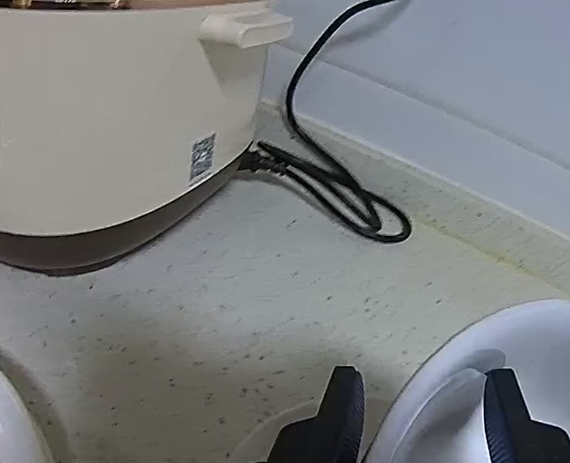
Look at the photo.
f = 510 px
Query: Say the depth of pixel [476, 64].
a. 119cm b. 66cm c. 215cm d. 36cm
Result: d
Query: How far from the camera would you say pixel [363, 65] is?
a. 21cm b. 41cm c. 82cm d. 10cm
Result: b
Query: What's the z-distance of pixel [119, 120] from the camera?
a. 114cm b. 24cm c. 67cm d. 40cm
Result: b
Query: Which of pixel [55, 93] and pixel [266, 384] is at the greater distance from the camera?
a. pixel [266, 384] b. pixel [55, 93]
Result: a
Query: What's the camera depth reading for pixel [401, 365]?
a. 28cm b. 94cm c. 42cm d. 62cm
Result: a
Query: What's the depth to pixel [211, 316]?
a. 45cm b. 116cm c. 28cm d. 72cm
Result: c
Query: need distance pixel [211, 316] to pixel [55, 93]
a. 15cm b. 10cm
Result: a
